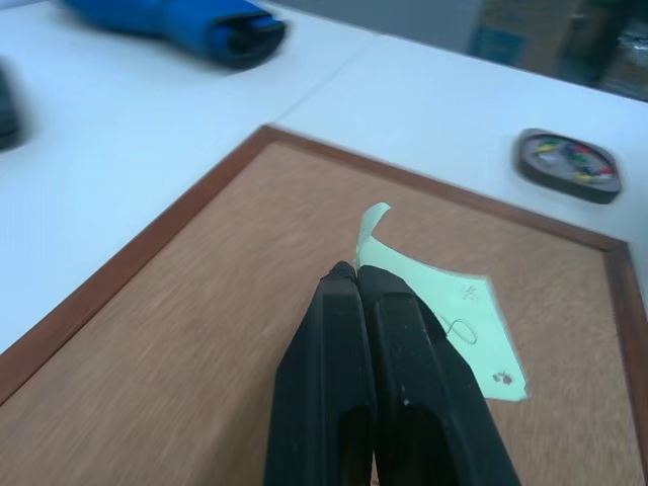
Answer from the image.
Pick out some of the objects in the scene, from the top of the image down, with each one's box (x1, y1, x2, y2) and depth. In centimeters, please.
brown cork board: [0, 128, 648, 486]; 17.9 cm
black object: [513, 129, 622, 205]; 35.3 cm
colorful push pin: [561, 143, 575, 158]; 37.5 cm
colorful push pin: [536, 144, 555, 154]; 37.4 cm
colorful push pin: [538, 152, 559, 166]; 36.2 cm
colorful push pin: [571, 154, 588, 166]; 36.7 cm

